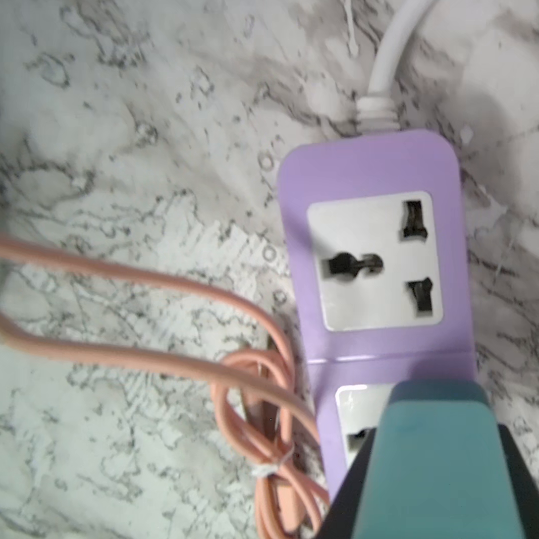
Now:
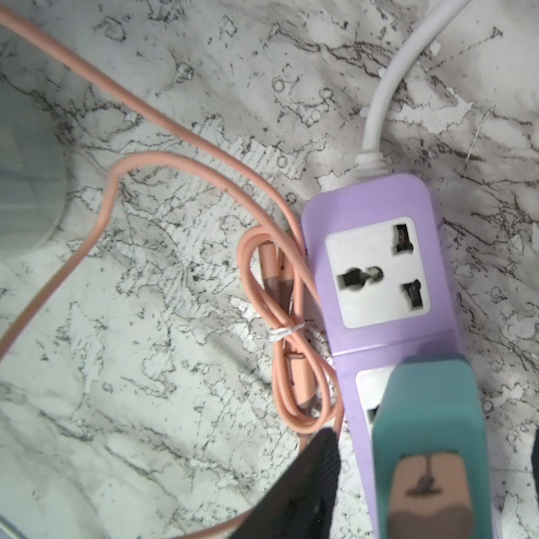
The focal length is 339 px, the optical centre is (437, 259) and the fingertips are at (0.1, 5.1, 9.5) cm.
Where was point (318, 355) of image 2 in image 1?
[307, 480]
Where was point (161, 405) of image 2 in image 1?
[125, 508]
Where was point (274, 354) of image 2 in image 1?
[257, 486]
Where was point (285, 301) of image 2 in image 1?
[269, 421]
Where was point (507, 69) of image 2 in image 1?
out of view
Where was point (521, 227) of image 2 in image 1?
out of view
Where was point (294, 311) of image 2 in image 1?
[281, 435]
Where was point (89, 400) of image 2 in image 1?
[40, 496]
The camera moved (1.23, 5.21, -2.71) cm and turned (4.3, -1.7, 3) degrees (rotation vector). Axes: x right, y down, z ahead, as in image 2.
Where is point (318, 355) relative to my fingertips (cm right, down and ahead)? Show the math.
In image 1: (307, 480)
Lens distortion: small
Corrected for the turn = (307, 480) rotated by (-4.3, 1.7, -3) degrees = (325, 522)
Disparity in y = 522 - 355 = 167 px
Pixels from centre = 522 - 259 = 263 px
Depth = (focal length * move down - pixels from centre * move ahead) / disparity = (339 * 5.21 - 263 * (-2.71)) / 167 = (1766.19 - (-712.73)) / 167 = 2478.92 / 167 = 14.8 cm
Right of the camera ≈ -5.2 cm
Down from the camera ≈ 3.9 cm
From the fingertips = (right, down, depth) - fingertips = (-5.2, 3.9, 14.8) - (0.1, 5.1, 9.5) = (-5.3, -1.2, 5.3) cm
Would closing now pinch that exact spot? no
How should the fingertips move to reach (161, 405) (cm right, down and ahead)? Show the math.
In image 1: (125, 508)
Lens distortion: small
Corrected for the turn = (125, 508) rotated by (-4.3, 1.7, -3) degrees = (139, 559)
Disparity in y = 559 - 405 = 154 px
Pixels from centre = 559 - 259 = 300 px
Depth = (focal length * move down - pixels from centre * move ahead) / disparity = (339 * 5.21 - 300 * (-2.71)) / 154 = (1766.19 - (-813)) / 154 = 2579.19 / 154 = 16.7 cm
Right of the camera ≈ -13.6 cm
Down from the camera ≈ 6.8 cm
From the fingertips = (right, down, depth) - fingertips = (-13.6, 6.8, 16.7) - (0.1, 5.1, 9.5) = (-13.7, 1.7, 7.2) cm
Would closing now pinch that exact spot? no
